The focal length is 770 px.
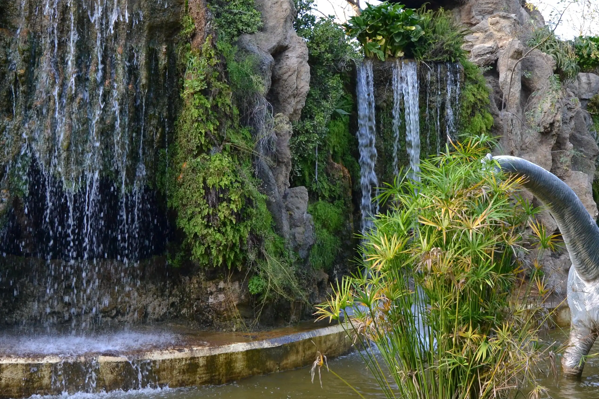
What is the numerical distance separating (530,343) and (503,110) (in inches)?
336

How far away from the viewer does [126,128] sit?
825 cm

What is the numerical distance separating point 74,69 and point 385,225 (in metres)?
4.74

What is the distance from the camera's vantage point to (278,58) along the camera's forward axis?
9.80 m

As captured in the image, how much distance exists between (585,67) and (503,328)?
12.0 metres

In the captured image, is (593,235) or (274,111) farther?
(274,111)

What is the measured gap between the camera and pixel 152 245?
853 centimetres

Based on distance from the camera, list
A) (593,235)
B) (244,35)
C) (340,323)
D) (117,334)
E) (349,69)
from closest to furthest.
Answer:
(340,323) → (593,235) → (117,334) → (244,35) → (349,69)

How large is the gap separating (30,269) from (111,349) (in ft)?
5.62

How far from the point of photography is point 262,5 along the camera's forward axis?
9869 mm

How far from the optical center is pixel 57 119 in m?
8.08

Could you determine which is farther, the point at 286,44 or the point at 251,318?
the point at 286,44

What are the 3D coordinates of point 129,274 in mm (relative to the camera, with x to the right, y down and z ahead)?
(-1791, 785, 8409)

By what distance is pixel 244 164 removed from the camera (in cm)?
833

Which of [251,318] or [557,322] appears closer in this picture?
[251,318]

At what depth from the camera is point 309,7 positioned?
11.4 meters

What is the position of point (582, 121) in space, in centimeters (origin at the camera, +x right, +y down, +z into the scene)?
(540, -149, 1427)

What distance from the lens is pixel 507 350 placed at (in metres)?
4.41

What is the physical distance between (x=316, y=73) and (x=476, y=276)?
6602 mm

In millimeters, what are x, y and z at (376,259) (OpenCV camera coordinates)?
(463, 358, 4636)

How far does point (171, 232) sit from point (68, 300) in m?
1.25

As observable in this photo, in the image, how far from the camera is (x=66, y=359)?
648cm

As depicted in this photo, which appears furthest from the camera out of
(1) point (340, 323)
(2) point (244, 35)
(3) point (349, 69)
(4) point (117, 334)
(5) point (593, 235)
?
(3) point (349, 69)
